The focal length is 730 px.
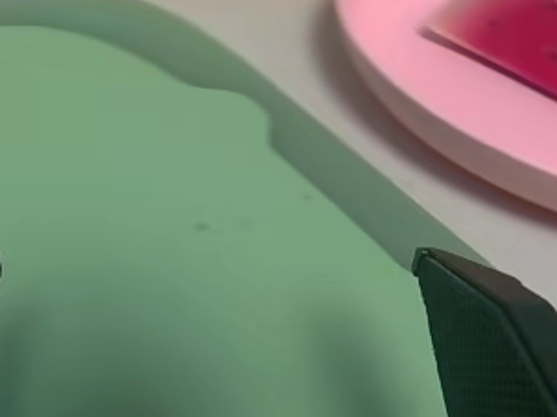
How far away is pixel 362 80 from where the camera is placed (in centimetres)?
27.8

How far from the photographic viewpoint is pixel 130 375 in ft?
0.57

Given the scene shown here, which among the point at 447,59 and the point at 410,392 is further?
the point at 447,59

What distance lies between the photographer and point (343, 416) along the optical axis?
0.17 m

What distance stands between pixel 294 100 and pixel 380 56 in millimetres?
37

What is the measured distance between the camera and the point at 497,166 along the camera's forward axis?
0.753 ft

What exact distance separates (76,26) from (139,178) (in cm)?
9.0

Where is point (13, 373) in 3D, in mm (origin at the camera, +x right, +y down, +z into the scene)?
(-64, 40, 168)

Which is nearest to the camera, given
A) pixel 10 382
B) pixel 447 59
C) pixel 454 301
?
pixel 454 301

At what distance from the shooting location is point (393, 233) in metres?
0.22

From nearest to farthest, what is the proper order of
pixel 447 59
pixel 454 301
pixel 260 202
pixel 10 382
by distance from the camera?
pixel 454 301, pixel 10 382, pixel 260 202, pixel 447 59

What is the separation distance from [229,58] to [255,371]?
5.41 inches

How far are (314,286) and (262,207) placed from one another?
0.03 metres

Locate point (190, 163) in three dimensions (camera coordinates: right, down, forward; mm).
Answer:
(-28, -14, 231)

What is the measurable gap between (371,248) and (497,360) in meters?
0.11

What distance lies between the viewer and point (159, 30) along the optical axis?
0.28 m

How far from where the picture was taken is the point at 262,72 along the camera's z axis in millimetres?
274

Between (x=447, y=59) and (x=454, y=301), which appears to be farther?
(x=447, y=59)

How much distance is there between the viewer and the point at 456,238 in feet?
0.73

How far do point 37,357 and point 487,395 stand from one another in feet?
0.36

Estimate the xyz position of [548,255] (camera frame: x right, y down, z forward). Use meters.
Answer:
(0.076, 0.014, 0.224)

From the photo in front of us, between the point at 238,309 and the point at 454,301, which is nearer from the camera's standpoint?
the point at 454,301

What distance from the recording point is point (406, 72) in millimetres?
274
